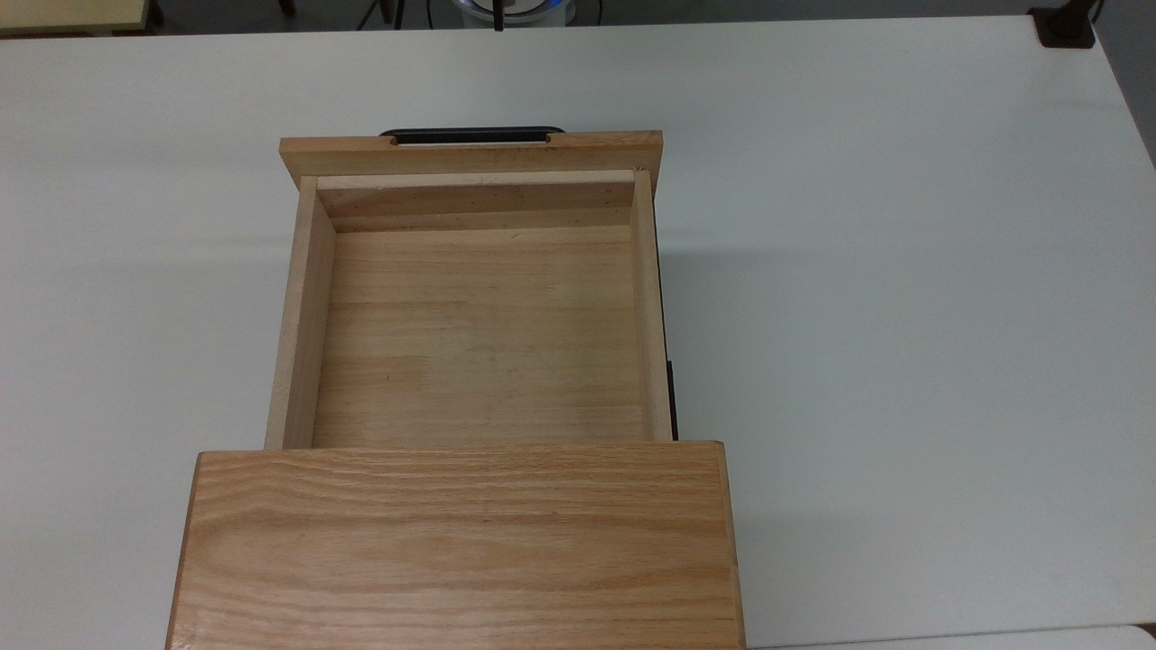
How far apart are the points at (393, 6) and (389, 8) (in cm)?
1.1
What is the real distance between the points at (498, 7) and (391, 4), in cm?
9.4
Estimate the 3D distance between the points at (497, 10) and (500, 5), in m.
0.005
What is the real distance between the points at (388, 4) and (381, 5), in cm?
0.8
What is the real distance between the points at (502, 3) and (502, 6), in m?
0.004
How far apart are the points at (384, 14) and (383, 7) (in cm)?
0.9
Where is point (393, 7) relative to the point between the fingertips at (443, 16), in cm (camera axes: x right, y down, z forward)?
-4.2, -0.7, -0.3
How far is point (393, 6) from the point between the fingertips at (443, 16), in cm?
4.3
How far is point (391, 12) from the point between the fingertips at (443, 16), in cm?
4.4
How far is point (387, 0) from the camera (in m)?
0.660
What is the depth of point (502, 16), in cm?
67.2
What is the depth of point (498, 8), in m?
0.658
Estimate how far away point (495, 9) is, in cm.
65.9
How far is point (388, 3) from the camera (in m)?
0.666
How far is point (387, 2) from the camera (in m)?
0.661
